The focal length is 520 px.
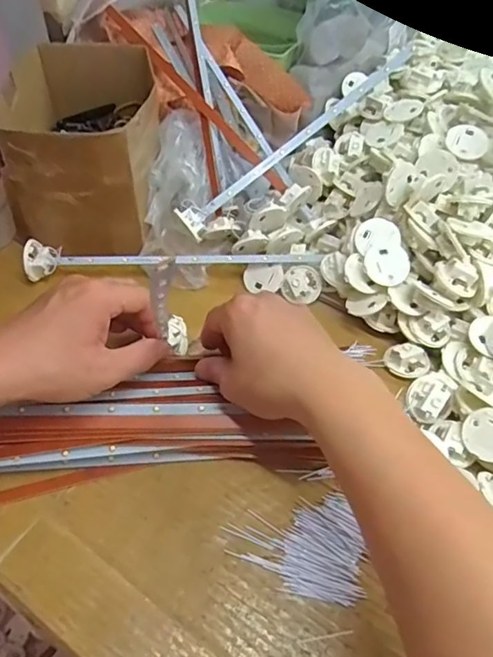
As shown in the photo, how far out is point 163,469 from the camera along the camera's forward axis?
38.6 cm

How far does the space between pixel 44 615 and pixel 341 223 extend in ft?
1.355

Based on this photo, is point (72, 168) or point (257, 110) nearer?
point (72, 168)

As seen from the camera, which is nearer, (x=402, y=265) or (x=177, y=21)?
(x=402, y=265)

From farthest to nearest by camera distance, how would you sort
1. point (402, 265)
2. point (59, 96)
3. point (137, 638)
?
point (59, 96) > point (402, 265) > point (137, 638)

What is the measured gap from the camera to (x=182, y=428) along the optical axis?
382mm

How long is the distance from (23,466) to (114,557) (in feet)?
0.307

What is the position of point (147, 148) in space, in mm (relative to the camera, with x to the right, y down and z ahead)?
(-94, -171, 490)

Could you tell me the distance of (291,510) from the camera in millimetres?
369

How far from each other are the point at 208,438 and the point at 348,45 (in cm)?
45.1

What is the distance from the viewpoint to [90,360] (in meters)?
0.348

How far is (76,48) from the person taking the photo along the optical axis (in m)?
0.561

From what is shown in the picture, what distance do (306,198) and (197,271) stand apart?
138mm

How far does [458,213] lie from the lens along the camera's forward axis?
0.449 metres

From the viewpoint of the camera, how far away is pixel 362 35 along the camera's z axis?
1.843 feet

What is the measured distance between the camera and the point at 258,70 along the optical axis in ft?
1.859

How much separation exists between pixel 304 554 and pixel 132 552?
0.380 feet

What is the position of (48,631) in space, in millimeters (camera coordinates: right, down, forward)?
(-120, 184, 314)

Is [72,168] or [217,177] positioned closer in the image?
[72,168]

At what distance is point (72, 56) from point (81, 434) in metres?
0.424

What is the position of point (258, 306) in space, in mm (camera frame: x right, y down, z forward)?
(8, -15, 354)

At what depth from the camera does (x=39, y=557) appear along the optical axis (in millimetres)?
341

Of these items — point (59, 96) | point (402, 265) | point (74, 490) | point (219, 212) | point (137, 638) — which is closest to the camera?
point (137, 638)
